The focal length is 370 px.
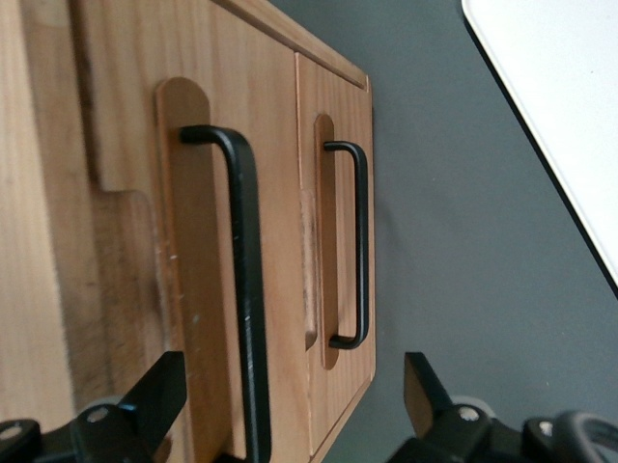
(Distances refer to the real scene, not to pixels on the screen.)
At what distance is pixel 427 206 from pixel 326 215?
0.500 feet

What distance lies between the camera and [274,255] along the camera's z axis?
235 mm

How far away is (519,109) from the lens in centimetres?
34.3

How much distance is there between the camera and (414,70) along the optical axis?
14.97 inches

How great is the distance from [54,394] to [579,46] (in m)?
0.43

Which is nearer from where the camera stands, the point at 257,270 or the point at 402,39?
the point at 257,270

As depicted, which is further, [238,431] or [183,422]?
[238,431]

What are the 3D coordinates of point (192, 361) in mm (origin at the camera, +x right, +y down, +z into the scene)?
(-55, 59, 168)

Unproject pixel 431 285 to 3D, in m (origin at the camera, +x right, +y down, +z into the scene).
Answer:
(0.128, 0.058, 0.405)

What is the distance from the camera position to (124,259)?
141mm

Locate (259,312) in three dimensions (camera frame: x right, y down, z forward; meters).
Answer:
(-0.023, 0.034, 0.159)

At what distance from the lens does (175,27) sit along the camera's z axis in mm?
158

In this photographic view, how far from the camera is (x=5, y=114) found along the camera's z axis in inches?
4.51

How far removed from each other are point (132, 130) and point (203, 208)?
4.5cm

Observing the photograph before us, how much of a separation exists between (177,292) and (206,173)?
0.06 metres

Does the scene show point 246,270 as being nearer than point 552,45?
Yes

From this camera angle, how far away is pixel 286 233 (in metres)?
0.25

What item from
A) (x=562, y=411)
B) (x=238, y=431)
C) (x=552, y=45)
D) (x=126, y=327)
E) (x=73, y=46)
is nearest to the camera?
(x=73, y=46)

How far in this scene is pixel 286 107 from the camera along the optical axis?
24.0 centimetres

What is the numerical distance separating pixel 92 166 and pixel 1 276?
50mm

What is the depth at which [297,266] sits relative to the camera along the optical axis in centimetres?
26.2

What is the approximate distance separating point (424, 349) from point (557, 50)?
32.1 cm

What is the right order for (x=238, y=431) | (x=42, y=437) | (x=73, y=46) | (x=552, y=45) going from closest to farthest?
(x=42, y=437)
(x=73, y=46)
(x=238, y=431)
(x=552, y=45)
